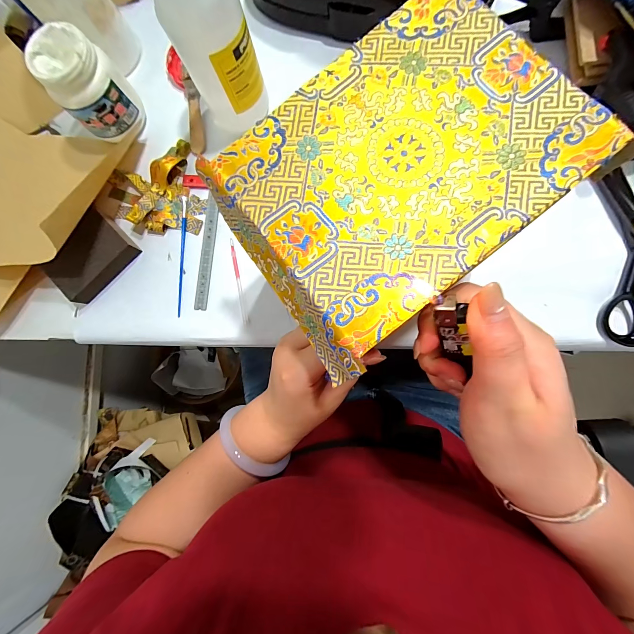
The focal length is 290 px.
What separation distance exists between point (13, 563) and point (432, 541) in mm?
786

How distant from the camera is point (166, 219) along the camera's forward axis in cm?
36.2

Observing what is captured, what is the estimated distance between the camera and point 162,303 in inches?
14.06

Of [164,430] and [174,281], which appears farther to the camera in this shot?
[164,430]

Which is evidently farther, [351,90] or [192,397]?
[192,397]

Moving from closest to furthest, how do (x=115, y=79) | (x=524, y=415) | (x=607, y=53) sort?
(x=524, y=415) < (x=607, y=53) < (x=115, y=79)

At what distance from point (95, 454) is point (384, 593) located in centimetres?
76.7

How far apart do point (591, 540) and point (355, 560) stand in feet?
0.439

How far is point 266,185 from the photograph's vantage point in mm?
167

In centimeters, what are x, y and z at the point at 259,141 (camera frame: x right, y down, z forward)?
(-3.4, -10.3, 16.9)

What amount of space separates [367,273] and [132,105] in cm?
39.8

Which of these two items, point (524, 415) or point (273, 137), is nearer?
point (524, 415)

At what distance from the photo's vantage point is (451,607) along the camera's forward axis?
15.8 cm

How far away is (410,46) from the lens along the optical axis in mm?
167

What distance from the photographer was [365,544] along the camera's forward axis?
0.188 m

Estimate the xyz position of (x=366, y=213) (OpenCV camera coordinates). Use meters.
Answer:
(0.027, -0.057, 0.160)

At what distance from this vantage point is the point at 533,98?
0.157 m

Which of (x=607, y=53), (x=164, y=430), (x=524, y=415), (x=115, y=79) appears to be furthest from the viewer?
(x=164, y=430)

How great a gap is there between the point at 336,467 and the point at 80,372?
2.313 feet

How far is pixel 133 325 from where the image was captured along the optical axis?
1.193 ft

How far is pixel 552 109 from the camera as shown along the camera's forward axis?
0.509ft

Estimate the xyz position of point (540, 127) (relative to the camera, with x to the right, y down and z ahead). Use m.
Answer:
(0.120, -0.102, 0.155)

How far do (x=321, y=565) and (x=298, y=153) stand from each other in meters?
0.246
